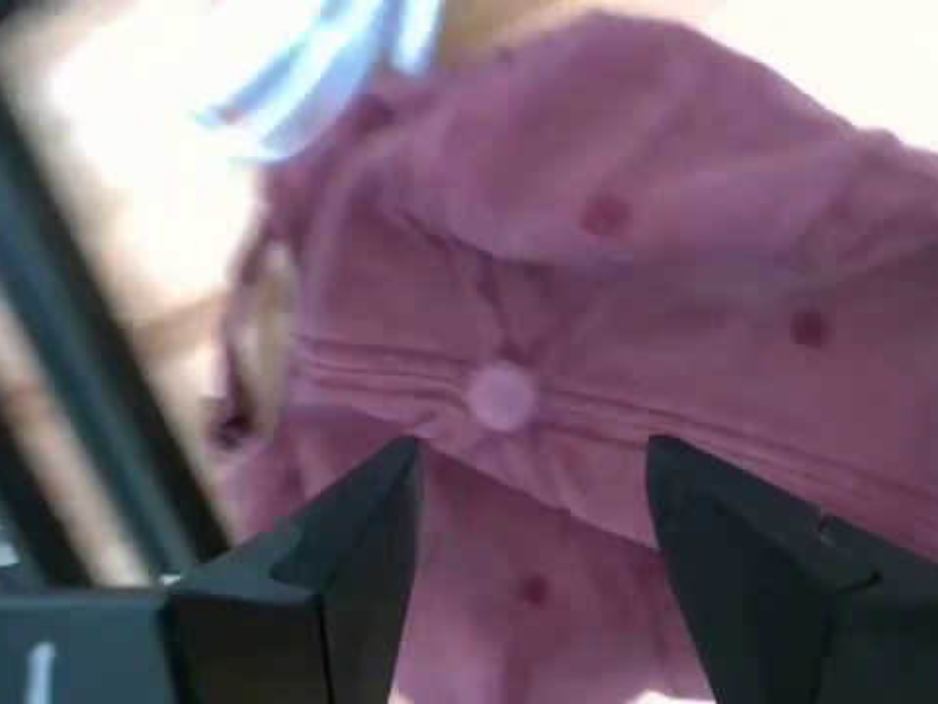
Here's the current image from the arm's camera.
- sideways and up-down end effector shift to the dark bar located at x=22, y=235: left by 141 mm and up by 27 mm
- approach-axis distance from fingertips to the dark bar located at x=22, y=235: 81 mm
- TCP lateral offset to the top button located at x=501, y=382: left by 6 mm
